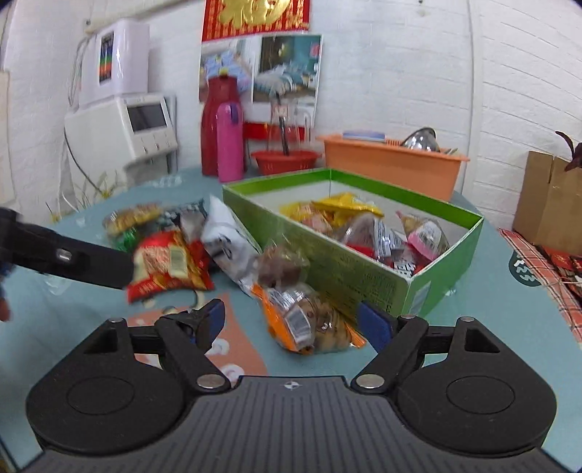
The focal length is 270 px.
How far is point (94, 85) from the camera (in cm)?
63.3
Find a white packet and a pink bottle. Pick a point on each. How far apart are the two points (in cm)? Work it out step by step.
White packet: pixel (227, 240), depth ≈ 23.4 cm
Pink bottle: pixel (229, 114), depth ≈ 57.1 cm
Offset in the image plane ≈ 30.0 cm
Depth offset = 57.1 − 23.4 = 33.7 cm
Total distance = √(offset in the image plane² + depth offset²) = √(30.0² + 33.7²) = 45.1 cm
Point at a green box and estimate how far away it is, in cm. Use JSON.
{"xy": [346, 276], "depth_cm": 20.1}
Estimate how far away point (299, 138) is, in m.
0.708
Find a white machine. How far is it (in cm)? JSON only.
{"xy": [116, 133], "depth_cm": 65.4}
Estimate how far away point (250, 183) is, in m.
0.374
